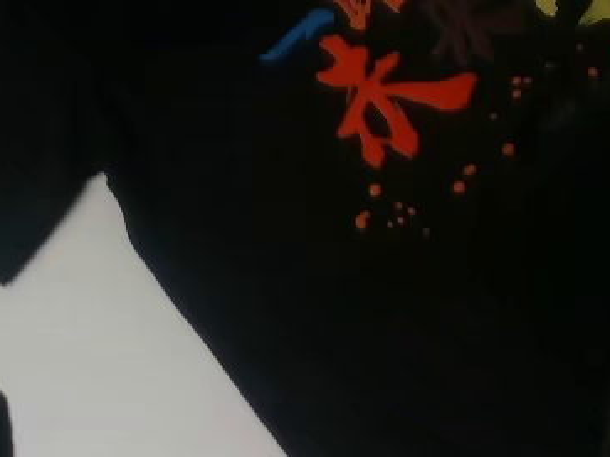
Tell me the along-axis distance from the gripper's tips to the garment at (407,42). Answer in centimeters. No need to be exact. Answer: 37
